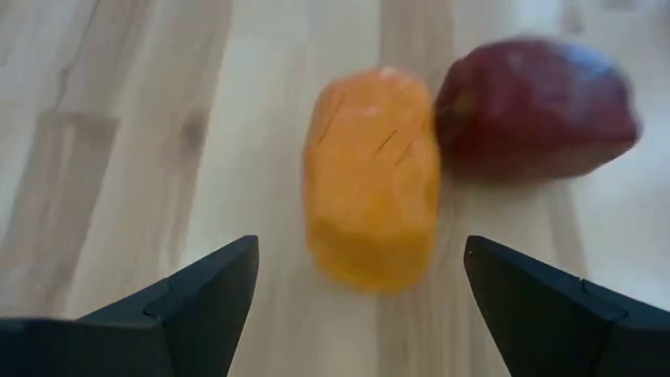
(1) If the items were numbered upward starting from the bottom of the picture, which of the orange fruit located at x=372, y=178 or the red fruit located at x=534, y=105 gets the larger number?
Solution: The red fruit.
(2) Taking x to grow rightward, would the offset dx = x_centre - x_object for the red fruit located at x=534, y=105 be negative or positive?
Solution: Negative.
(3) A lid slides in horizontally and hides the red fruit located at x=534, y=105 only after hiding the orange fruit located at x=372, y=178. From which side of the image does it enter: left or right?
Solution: Left.
